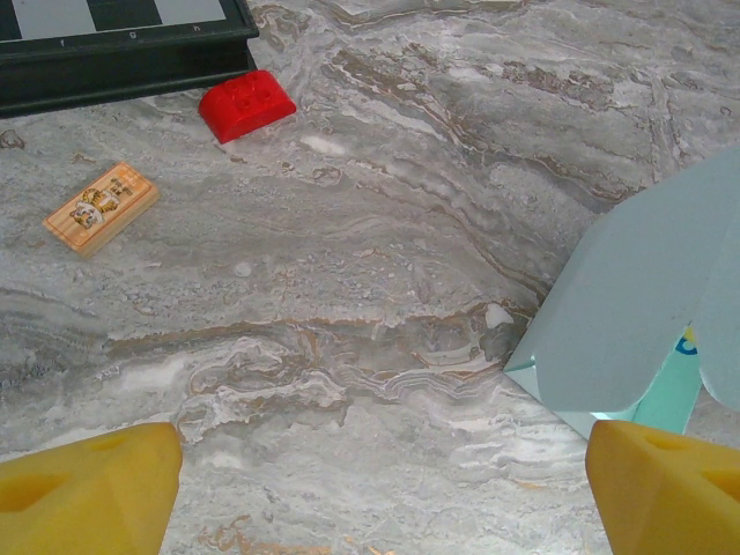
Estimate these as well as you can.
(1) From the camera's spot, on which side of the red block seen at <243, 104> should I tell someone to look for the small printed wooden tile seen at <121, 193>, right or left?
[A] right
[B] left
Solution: B
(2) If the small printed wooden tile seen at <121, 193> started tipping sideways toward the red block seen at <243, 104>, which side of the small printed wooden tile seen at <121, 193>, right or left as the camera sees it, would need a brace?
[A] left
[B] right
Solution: B
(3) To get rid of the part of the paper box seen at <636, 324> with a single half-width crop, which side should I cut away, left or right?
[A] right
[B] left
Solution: A
